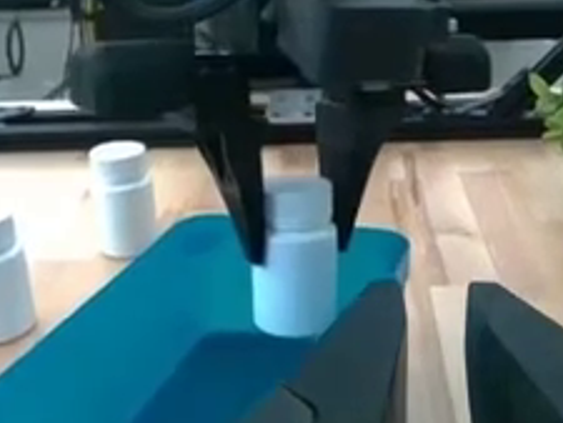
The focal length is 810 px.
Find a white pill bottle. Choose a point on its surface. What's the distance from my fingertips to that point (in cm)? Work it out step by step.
Where the fingertips would meet: at (437, 318), depth ≈ 11.0 cm
White pill bottle: at (294, 264), depth ≈ 37.1 cm
Ahead = object depth - fingertip depth = 37.1 - 11.0 = 26.1 cm
Right of the fingertips ≈ -4.1 cm
Down from the fingertips ≈ 2.1 cm
Total distance = sqrt(ahead^2 + right^2 + down^2) = sqrt(26.1^2 + (-4.1)^2 + 2.1^2) = 26.5 cm
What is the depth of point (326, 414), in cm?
6.9
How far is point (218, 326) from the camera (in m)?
0.46
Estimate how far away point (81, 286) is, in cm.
53.7
